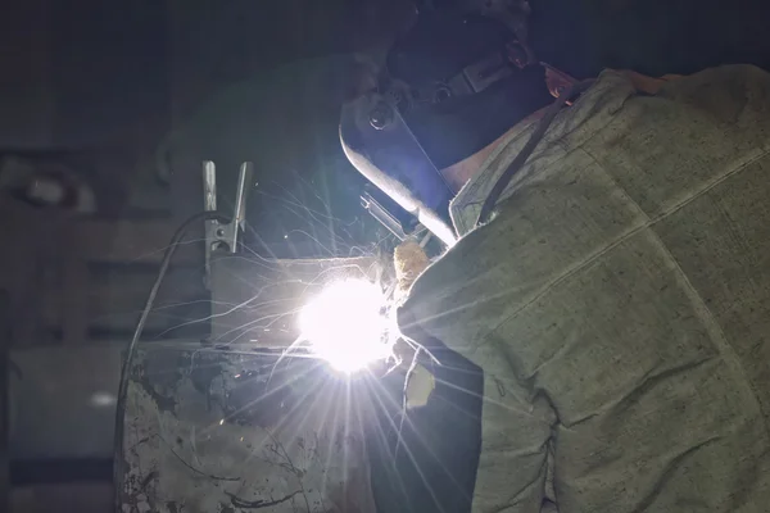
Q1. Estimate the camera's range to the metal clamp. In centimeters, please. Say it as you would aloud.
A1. One hundred thirty-five centimetres.

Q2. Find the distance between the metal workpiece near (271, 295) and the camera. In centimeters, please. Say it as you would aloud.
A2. One hundred thirty centimetres.

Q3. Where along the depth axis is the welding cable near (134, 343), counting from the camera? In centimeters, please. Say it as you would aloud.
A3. One hundred twenty-two centimetres.

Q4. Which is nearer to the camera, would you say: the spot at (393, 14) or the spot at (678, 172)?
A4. The spot at (678, 172).

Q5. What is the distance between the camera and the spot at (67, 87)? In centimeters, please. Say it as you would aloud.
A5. One hundred forty-one centimetres.

